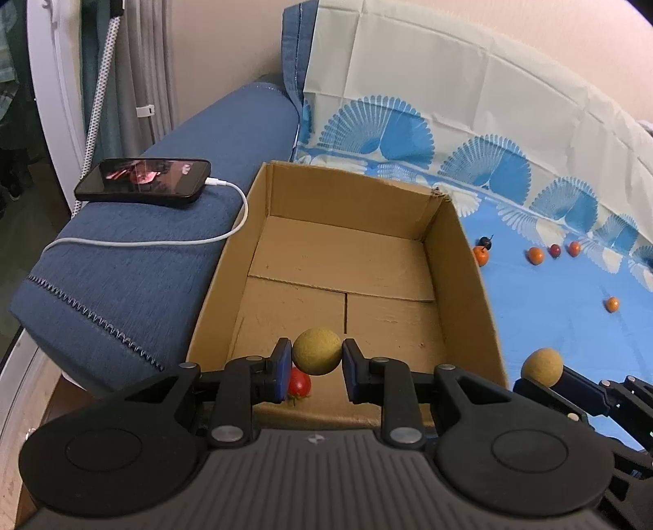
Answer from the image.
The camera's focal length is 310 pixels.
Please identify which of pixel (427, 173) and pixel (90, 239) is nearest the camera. Pixel (90, 239).
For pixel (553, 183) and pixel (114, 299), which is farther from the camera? Pixel (553, 183).
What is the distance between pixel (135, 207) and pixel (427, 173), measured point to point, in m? ~0.637 metres.
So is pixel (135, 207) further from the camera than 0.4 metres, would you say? No.
